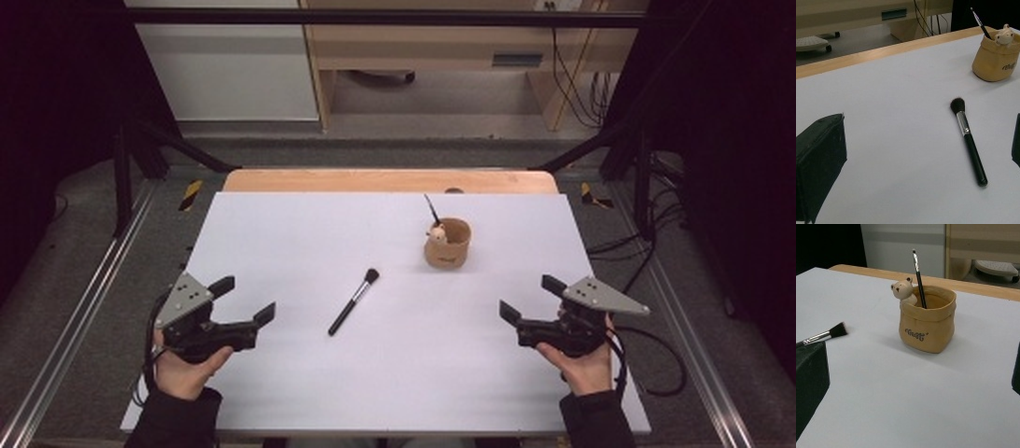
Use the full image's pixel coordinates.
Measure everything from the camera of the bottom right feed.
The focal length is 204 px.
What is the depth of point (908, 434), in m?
0.209
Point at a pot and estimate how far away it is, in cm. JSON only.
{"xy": [928, 319], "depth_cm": 26.2}
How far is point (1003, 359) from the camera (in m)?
0.275
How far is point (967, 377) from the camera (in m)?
0.259
